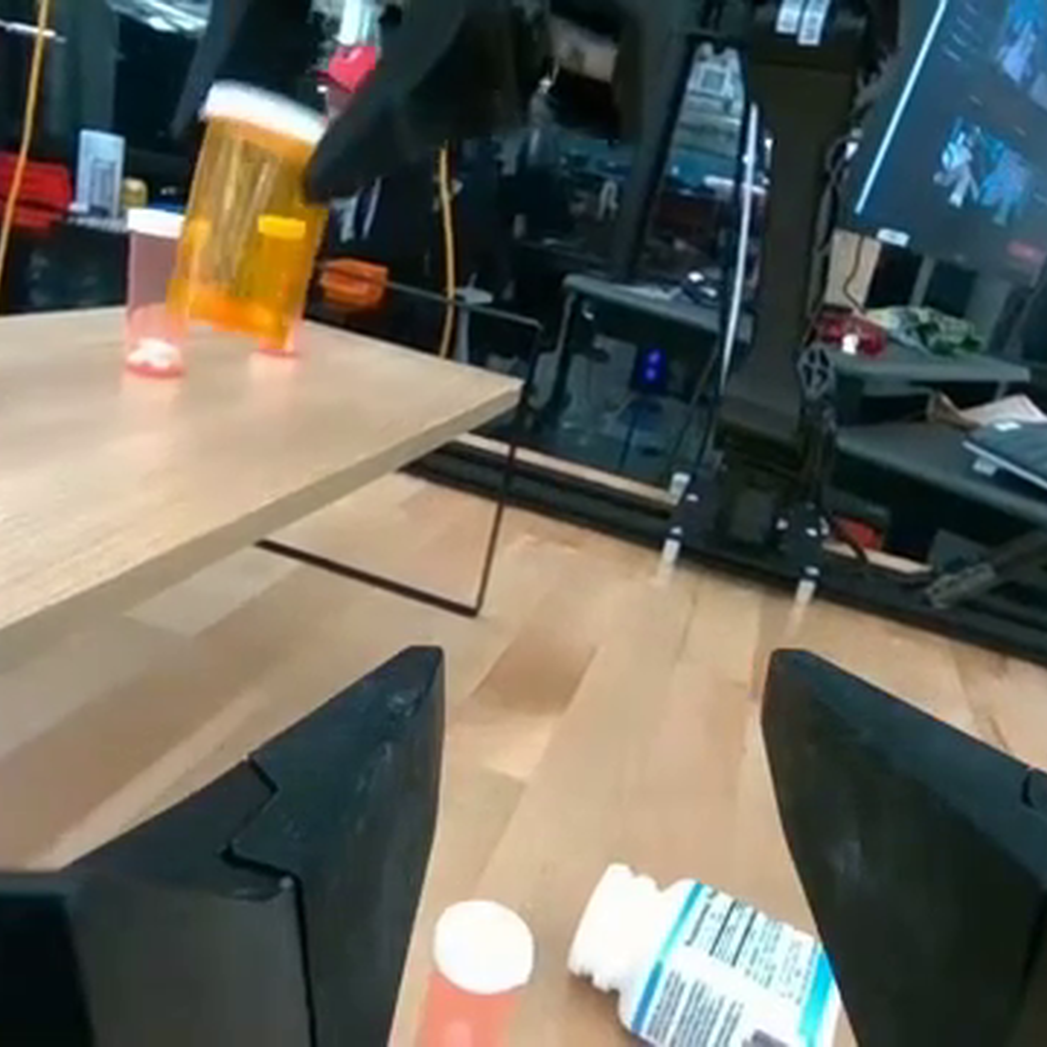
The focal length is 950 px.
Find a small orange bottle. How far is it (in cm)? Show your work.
Position in the image: (478, 940)
Opposite edges: (434, 970), (523, 984)
Size in the image = √((523 - 434)² + (984 - 970)²) = 90 px
Real size ≈ 2.3 cm
Depth = focal length × real size / size in the image = 950 × 2.3 / 90 = 24.3 cm
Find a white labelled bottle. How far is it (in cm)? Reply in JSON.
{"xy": [719, 972], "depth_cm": 29.1}
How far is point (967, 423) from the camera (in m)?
1.194
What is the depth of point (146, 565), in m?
0.226
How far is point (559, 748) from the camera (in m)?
0.463
